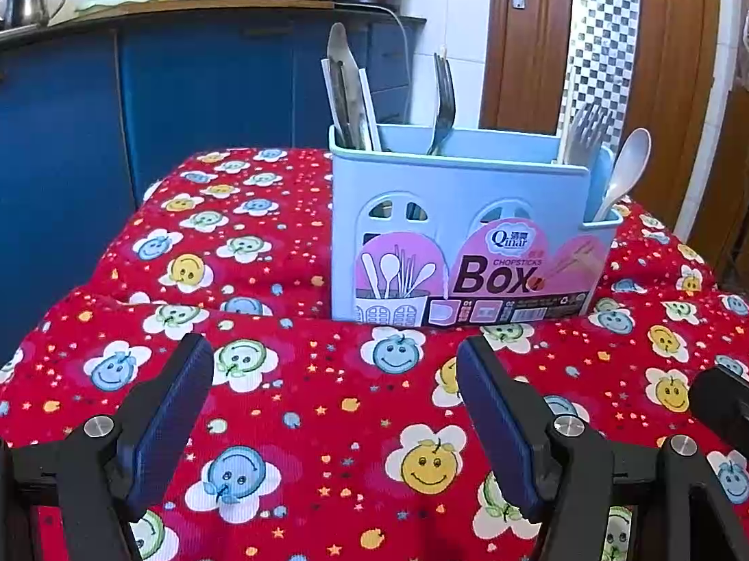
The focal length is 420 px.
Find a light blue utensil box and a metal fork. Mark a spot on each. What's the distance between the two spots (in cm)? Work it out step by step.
Light blue utensil box: at (458, 233), depth ≈ 22.4 cm
Metal fork: at (445, 103), depth ≈ 24.0 cm
Difference in the image plane ≈ 7.7 cm
Depth difference = 24.0 - 22.4 = 1.6 cm
Distance = √(difference in the image plane² + depth difference²) = √(7.7² + 1.6²) = 7.9 cm
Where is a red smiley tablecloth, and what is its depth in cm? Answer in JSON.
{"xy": [321, 418], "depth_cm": 19.0}
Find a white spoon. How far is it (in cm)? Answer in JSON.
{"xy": [626, 172], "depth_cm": 24.3}
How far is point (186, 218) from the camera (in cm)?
35.8
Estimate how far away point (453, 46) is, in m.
1.474
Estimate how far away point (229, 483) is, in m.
0.154
